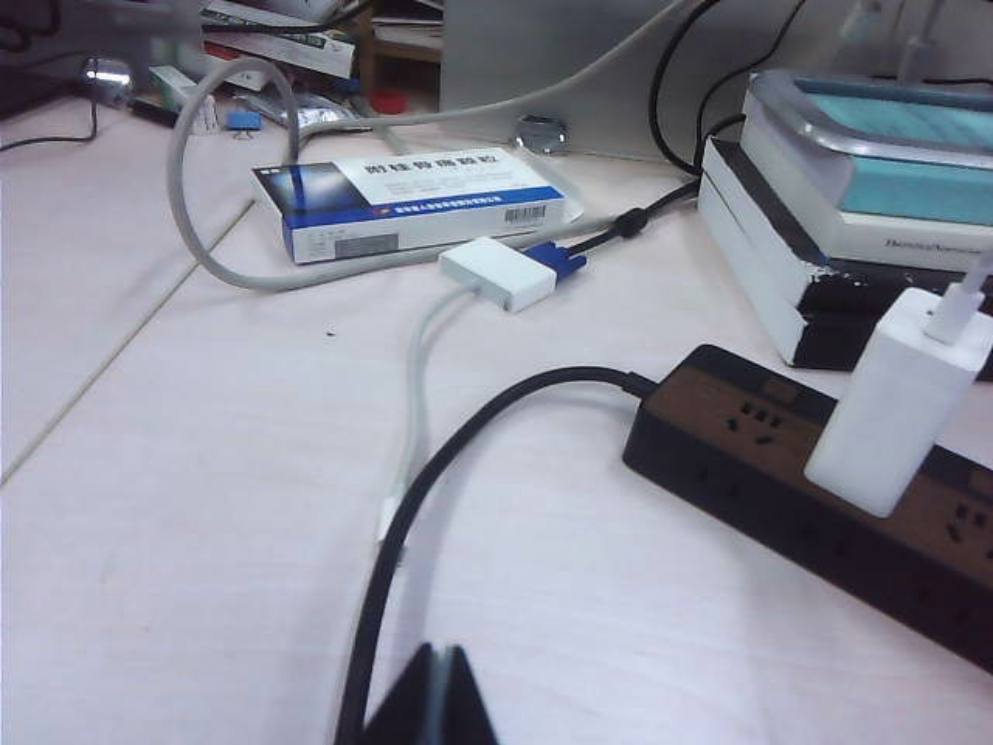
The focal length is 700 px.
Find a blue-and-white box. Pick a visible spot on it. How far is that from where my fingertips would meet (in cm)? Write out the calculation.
Where the fingertips would meet: pixel (441, 656), depth ≈ 9.5 cm
Blue-and-white box: pixel (349, 208), depth ≈ 42.9 cm
Ahead = object depth - fingertip depth = 42.9 - 9.5 = 33.4 cm
Right of the fingertips ≈ -8.8 cm
Down from the fingertips ≈ -13.9 cm
Total distance = √(ahead² + right² + down²) = √(33.4² + (-8.8)² + (-13.9)²) = 37.2 cm
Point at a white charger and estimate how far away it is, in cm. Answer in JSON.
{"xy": [928, 348], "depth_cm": 22.1}
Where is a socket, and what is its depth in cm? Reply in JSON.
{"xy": [725, 435], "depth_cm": 28.2}
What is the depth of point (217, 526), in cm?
25.9
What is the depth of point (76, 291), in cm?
36.9
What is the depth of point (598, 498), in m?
0.290
